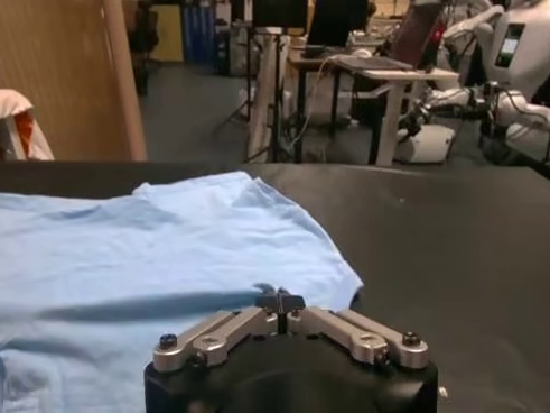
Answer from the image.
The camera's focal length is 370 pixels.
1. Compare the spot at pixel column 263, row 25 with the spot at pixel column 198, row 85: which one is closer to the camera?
the spot at pixel column 263, row 25
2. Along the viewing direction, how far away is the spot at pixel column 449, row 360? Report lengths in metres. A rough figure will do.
0.3 m
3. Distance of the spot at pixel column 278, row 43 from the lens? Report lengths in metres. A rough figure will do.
2.1 m
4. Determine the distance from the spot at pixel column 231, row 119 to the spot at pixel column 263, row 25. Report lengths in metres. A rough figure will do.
1.8 m
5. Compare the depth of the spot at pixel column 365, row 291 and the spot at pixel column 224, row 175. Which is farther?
the spot at pixel column 224, row 175
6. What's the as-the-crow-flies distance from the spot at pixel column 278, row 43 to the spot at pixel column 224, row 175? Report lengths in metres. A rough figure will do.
1.9 m
